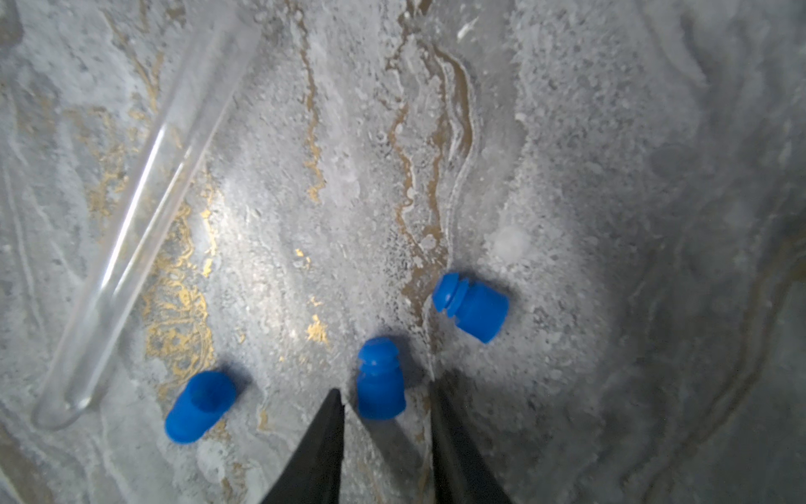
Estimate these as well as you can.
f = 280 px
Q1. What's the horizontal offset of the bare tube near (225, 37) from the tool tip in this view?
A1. Left 2.2 inches

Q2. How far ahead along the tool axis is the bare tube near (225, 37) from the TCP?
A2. Around 1.9 inches

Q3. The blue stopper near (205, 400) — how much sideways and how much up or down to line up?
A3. Left 2.5 inches; up 0.1 inches

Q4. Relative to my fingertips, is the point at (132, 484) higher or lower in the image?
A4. Lower

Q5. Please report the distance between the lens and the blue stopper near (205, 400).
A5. Around 3.7 inches

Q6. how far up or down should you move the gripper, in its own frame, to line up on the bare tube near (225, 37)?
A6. Up 4.1 inches

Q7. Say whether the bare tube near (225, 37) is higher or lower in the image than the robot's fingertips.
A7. Higher

